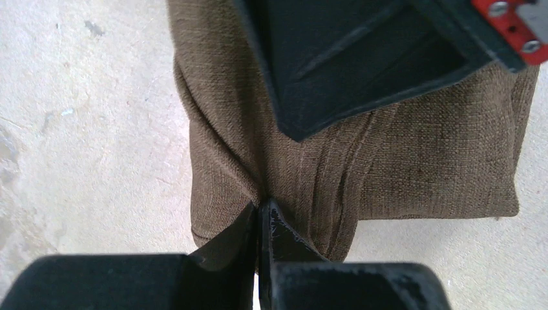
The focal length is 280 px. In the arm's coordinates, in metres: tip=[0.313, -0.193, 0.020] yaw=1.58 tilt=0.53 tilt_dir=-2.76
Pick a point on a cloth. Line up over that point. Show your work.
Cloth: pixel (415, 159)
Going straight down, the gripper lands at: (266, 199)
Gap right in the image ≈ 0.073 m
Gap up in the image ≈ 0.029 m
Image right, in the arm's axes = (cos(yaw), sin(yaw)) = (cos(1.58), sin(1.58)) = (-0.009, 1.000)
Image up, in the arm's axes = (-sin(yaw), cos(yaw)) = (-1.000, -0.009)
Move = gap right * image right + gap up * image up = 0.073 * (-0.009, 1.000) + 0.029 * (-1.000, -0.009) = (-0.030, 0.073) m
New position = tip + move = (0.313, -0.193) + (-0.030, 0.073) = (0.283, -0.120) m
Length of the move = sqrt((-0.030)^2 + 0.073^2) = 0.079 m
Lined up before the move (within 0.02 m)? 0.079 >= 0.02, so no
